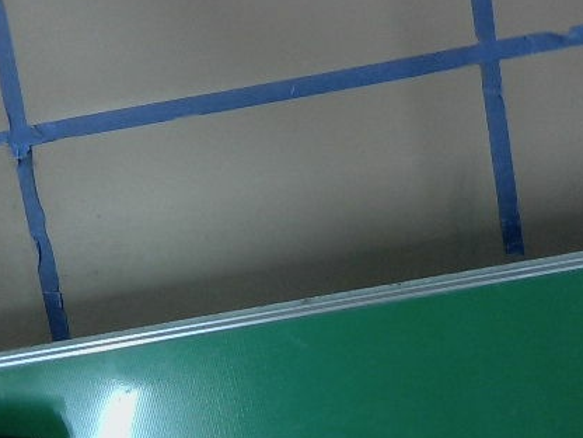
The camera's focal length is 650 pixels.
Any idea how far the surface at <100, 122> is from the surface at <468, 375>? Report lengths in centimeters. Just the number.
21.9

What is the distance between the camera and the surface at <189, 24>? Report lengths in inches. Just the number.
13.2

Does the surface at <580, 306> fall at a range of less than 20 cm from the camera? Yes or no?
no

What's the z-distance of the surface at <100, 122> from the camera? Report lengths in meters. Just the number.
0.340

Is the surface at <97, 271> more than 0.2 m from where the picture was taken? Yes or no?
yes

